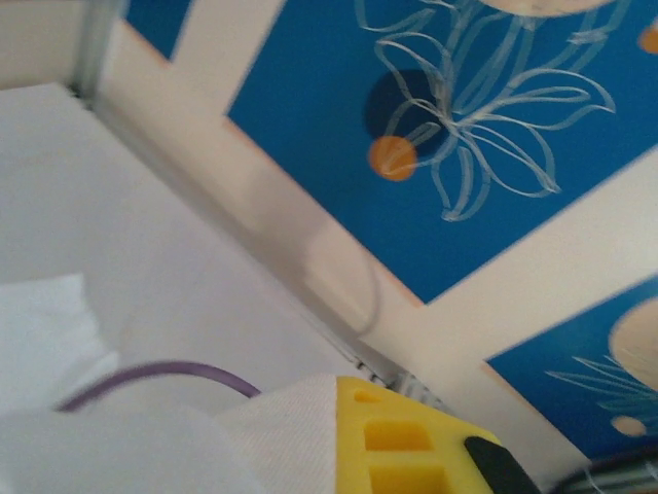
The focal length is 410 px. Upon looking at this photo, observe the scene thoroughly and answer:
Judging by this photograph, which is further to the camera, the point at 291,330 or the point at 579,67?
the point at 291,330

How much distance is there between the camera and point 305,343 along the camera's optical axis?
59.9 cm

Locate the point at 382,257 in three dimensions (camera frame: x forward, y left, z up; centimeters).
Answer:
(59.7, -7.9, -1.7)

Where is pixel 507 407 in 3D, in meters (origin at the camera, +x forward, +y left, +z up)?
(0.632, -0.280, -0.253)

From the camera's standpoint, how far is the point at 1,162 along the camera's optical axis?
49.5 cm

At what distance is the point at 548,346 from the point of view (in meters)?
0.553

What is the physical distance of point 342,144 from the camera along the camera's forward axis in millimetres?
540

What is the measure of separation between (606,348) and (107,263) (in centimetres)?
64.4

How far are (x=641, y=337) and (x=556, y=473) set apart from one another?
0.303m

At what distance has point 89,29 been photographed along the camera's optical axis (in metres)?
0.591

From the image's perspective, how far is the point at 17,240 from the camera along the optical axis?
1.491 ft

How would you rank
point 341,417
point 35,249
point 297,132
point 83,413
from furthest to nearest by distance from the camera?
point 297,132 > point 35,249 > point 83,413 > point 341,417

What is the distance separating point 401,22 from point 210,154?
348 mm

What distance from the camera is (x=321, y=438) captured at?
65 mm

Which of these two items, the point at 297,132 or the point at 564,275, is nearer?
the point at 564,275

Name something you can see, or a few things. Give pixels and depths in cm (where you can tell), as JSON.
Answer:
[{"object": "blue wall panel", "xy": [339, 124], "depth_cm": 52.9}, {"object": "purple cable", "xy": [175, 371]}]

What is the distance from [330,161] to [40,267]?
372 mm

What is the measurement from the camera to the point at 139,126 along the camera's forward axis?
2.187 ft
